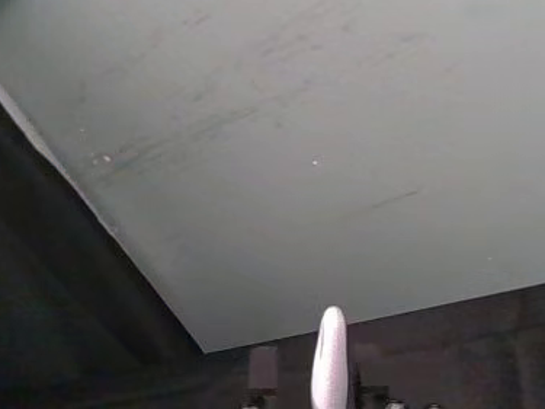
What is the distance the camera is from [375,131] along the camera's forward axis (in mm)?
717

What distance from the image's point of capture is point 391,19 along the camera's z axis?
0.632 meters

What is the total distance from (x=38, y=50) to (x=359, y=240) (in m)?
0.555

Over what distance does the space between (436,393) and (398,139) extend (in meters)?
0.401

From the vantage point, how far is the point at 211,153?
831 mm

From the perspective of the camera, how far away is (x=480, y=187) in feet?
2.318

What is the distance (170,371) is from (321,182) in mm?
331

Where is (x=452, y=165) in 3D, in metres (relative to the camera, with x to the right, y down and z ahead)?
(0.223, -0.049, 0.704)

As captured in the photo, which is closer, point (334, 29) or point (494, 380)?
point (494, 380)

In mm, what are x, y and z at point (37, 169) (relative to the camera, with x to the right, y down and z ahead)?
(-380, -57, 922)

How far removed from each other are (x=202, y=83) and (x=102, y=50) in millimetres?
161

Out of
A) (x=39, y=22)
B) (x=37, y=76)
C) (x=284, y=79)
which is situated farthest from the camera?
(x=37, y=76)

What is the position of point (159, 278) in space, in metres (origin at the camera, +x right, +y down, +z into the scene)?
(-0.200, 0.130, 1.029)

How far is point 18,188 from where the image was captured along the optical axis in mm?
922

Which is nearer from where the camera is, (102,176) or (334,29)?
(334,29)

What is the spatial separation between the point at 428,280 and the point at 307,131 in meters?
0.274

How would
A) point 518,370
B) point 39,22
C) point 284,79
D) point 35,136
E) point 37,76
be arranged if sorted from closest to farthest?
point 518,370 < point 284,79 < point 39,22 < point 37,76 < point 35,136

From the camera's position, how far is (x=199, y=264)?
97.0cm

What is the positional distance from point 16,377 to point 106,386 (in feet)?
1.266

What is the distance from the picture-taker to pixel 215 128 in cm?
80.5

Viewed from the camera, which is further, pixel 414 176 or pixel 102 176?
pixel 102 176

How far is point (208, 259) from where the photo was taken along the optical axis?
956mm

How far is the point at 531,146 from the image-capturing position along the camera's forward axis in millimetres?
655
